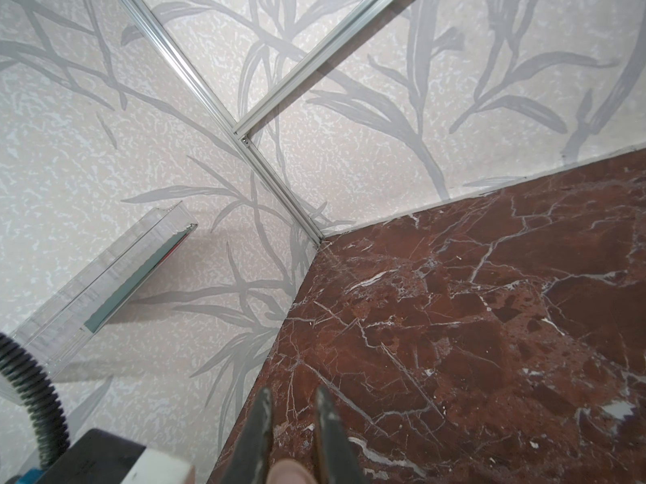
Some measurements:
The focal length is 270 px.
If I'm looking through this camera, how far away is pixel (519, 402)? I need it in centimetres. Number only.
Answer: 33.2
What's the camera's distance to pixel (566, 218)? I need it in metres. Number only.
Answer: 0.455
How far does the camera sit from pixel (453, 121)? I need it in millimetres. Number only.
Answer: 562
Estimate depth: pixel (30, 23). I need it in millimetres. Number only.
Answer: 446
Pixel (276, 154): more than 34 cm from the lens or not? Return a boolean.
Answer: true
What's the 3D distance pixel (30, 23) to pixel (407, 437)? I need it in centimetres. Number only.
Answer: 90.2
